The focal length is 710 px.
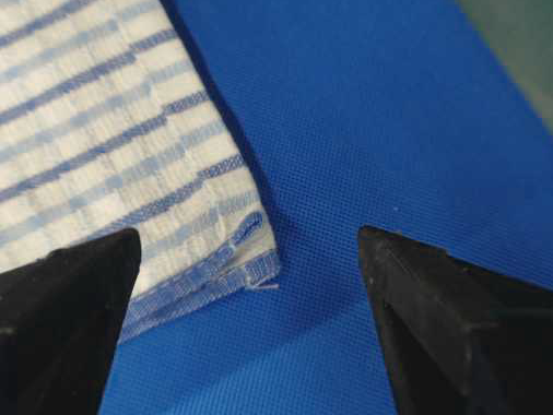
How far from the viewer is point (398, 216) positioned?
0.232m

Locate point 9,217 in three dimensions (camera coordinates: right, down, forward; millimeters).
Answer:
(-84, 3, 221)

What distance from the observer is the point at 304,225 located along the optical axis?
22.9 centimetres

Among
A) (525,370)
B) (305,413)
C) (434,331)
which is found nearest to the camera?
(525,370)

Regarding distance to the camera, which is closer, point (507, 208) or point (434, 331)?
point (434, 331)

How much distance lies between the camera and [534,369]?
8.1 centimetres

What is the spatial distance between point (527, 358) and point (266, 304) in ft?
0.462

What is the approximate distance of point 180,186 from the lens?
0.750 ft

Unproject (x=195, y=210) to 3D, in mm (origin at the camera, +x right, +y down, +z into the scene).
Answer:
(-26, 1, 225)

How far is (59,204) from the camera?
0.735ft

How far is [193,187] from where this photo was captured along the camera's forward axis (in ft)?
0.749

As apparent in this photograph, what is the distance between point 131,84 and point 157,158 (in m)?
0.029

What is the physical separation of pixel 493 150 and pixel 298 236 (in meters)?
0.074

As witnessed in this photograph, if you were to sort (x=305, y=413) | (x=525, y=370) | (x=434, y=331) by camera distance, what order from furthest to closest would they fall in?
(x=305, y=413) → (x=434, y=331) → (x=525, y=370)

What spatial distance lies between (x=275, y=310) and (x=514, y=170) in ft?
0.309

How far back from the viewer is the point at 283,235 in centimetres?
22.8

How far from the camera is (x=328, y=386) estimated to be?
0.212 meters

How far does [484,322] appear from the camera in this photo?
0.296ft

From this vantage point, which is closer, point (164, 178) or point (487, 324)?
point (487, 324)

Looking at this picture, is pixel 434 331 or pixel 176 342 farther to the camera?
pixel 176 342

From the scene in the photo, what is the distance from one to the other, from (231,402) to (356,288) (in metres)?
0.052

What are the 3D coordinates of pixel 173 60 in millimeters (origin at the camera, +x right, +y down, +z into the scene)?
(-35, -50, 243)
